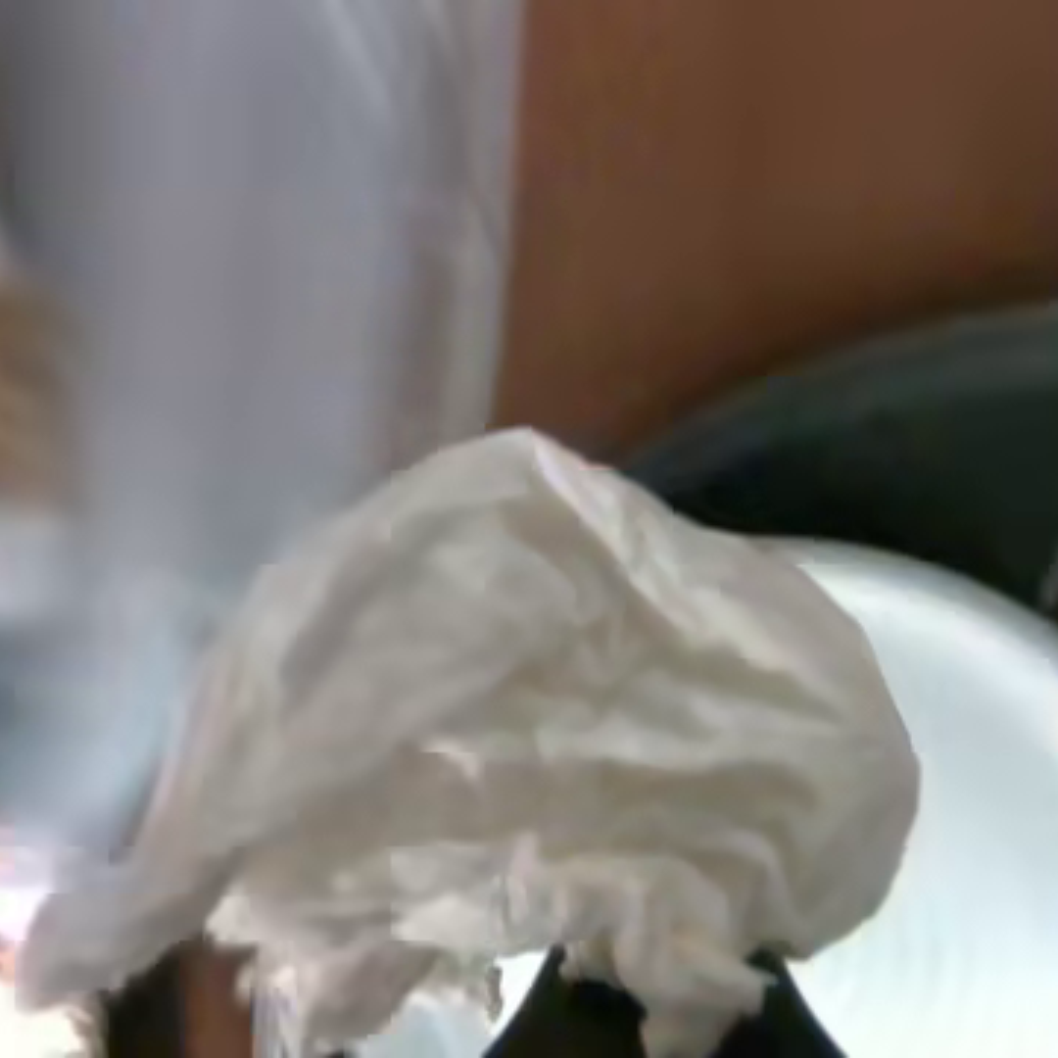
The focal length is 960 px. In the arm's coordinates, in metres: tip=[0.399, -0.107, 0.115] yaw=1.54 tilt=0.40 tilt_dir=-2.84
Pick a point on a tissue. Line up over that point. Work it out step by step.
Tissue: at (527, 733)
Going straight down, the gripper lands at: (741, 641)
Gap right in the picture ≈ -0.016 m
Gap up in the picture ≈ 0.012 m (as if seen from straight overhead; perspective puts the point's pixel below the landing spot)
Picture right, in the arm's axes = (cos(yaw), sin(yaw)) = (cos(1.54), sin(1.54)) = (0.031, 1.000)
Picture up, in the arm's axes = (-sin(yaw), cos(yaw)) = (-1.000, 0.031)
Move = gap right × picture right + gap up × picture up = -0.016 × (0.031, 1.000) + 0.012 × (-1.000, 0.031) = (-0.012, -0.016) m
Target = tip + move = (0.399, -0.107) + (-0.012, -0.016) = (0.387, -0.123) m
Length of the move = √((-0.012)² + (-0.016)²) = 0.02000 m
Lined up before the move (within 0.02 m)? 0.02000 ≥ 0.02, so no
